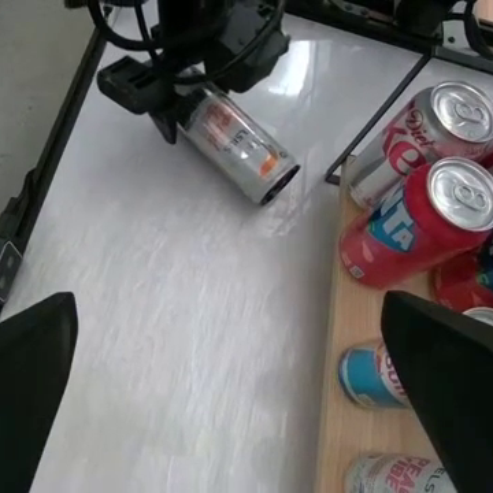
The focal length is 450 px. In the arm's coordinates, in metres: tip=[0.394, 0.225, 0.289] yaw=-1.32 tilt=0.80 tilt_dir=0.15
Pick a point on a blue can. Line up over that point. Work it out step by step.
Blue can: at (364, 371)
Going straight down, the gripper lands at: (164, 412)
Offset right in the image ≈ 0.136 m
Offset up in the image ≈ 0.023 m
Image right, in the arm's axes = (cos(yaw), sin(yaw)) = (cos(-1.32), sin(-1.32)) = (0.248, -0.969)
Image up, in the arm's axes = (-sin(yaw), cos(yaw)) = (0.969, 0.248)
Move = offset right * image right + offset up * image up = 0.136 * (0.248, -0.969) + 0.023 * (0.969, 0.248) = (0.056, -0.126) m
Target = tip + move = (0.394, 0.225) + (0.056, -0.126) = (0.450, 0.099) m
Distance to move = sqrt(0.056^2 + (-0.126)^2) = 0.138 m
Lined up to begin with (within 0.02 m)? 0.138 >= 0.02, so no
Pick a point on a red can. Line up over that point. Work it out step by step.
Red can: at (438, 214)
Going straight down, the gripper lands at: (164, 412)
Offset right in the image ≈ 0.160 m
Offset up in the image ≈ 0.107 m
Image right, in the arm's axes = (cos(yaw), sin(yaw)) = (cos(-1.32), sin(-1.32)) = (0.248, -0.969)
Image up, in the arm's axes = (-sin(yaw), cos(yaw)) = (0.969, 0.248)
Move = offset right * image right + offset up * image up = 0.160 * (0.248, -0.969) + 0.107 * (0.969, 0.248) = (0.143, -0.129) m
Target = tip + move = (0.394, 0.225) + (0.143, -0.129) = (0.537, 0.096) m
Distance to move = sqrt(0.143^2 + (-0.129)^2) = 0.193 m
Lined up to begin with (within 0.02 m)? 0.193 >= 0.02, so no
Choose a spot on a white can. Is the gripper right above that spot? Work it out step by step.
White can: at (384, 473)
Going straight down, the gripper lands at: (164, 412)
Offset right in the image ≈ 0.139 m
Offset up in the image ≈ -0.042 m
Image right, in the arm's axes = (cos(yaw), sin(yaw)) = (cos(-1.32), sin(-1.32)) = (0.248, -0.969)
Image up, in the arm's axes = (-sin(yaw), cos(yaw)) = (0.969, 0.248)
Move = offset right * image right + offset up * image up = 0.139 * (0.248, -0.969) + (-0.042) * (0.969, 0.248) = (-0.006, -0.145) m
Target = tip + move = (0.394, 0.225) + (-0.006, -0.145) = (0.388, 0.080) m
Distance to move = sqrt((-0.006)^2 + (-0.145)^2) = 0.145 m
Lined up (within 0.02 m)? 0.145 >= 0.02, so no
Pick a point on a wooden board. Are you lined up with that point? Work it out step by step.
Wooden board: at (359, 430)
Going straight down, the gripper lands at: (164, 412)
Offset right in the image ≈ 0.147 m
Offset up in the image ≈ -0.014 m
Image right, in the arm's axes = (cos(yaw), sin(yaw)) = (cos(-1.32), sin(-1.32)) = (0.248, -0.969)
Image up, in the arm's axes = (-sin(yaw), cos(yaw)) = (0.969, 0.248)
Move = offset right * image right + offset up * image up = 0.147 * (0.248, -0.969) + (-0.014) * (0.969, 0.248) = (0.023, -0.146) m
Target = tip + move = (0.394, 0.225) + (0.023, -0.146) = (0.417, 0.079) m
Distance to move = sqrt(0.023^2 + (-0.146)^2) = 0.148 m
Lined up (within 0.02 m)? 0.148 >= 0.02, so no
